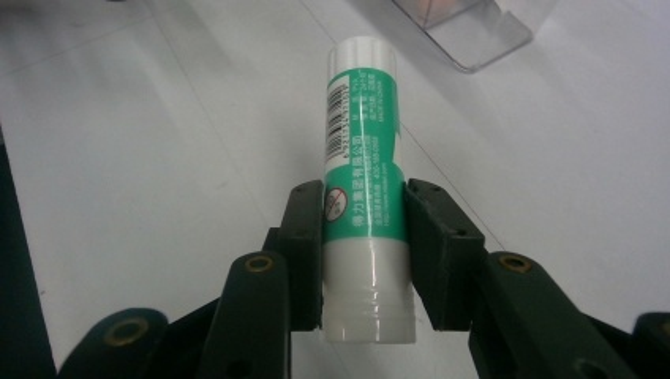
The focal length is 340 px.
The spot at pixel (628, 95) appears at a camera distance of 0.20 meters.
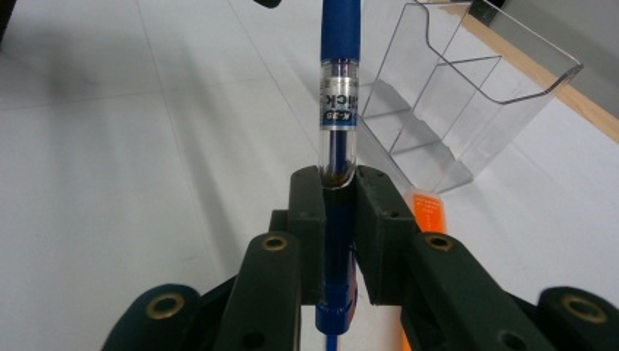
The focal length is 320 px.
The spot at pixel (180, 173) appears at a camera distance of 0.20 meters.
